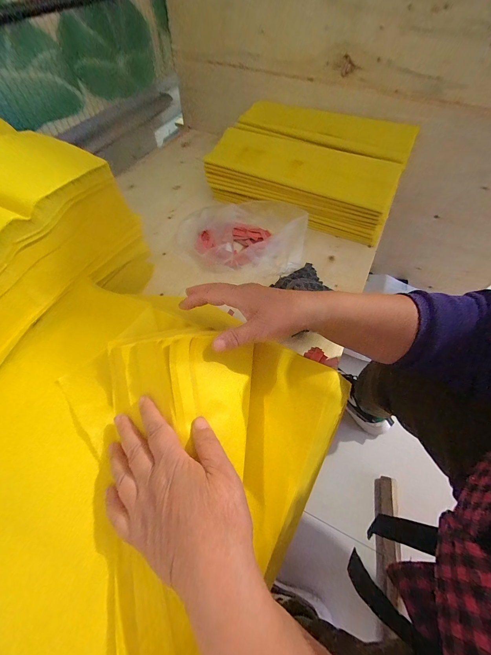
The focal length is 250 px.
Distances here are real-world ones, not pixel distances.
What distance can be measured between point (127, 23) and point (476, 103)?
73.2cm

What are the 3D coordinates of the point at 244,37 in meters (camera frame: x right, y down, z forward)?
(-0.001, -0.676, 0.594)

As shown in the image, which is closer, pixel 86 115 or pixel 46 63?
pixel 46 63

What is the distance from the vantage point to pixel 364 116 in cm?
60.0

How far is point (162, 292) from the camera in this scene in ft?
1.50

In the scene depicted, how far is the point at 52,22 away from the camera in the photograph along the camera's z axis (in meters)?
0.43

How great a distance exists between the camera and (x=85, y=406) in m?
0.27

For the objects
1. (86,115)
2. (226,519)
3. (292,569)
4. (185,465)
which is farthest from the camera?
(292,569)

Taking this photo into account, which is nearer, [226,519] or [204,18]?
[226,519]

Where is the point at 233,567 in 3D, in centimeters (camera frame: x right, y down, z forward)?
(-0.7, 15.1, 16.0)

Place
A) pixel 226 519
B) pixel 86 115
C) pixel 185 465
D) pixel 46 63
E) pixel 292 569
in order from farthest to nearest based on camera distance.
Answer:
pixel 292 569
pixel 86 115
pixel 46 63
pixel 185 465
pixel 226 519

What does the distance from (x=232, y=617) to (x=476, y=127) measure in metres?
0.84

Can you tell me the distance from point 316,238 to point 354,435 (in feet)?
1.82

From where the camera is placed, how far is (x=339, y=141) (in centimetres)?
52.1

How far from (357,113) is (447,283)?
1.770 feet

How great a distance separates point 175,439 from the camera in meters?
0.22

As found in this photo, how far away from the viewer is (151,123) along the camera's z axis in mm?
769

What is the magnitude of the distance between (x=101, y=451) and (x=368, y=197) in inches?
23.95

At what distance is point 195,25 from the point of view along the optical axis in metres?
0.63

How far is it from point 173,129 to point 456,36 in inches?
27.95

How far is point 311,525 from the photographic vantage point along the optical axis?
627 millimetres

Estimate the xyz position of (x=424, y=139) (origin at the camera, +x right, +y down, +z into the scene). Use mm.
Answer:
(389, -408, 553)

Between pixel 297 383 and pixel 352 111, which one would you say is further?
pixel 352 111
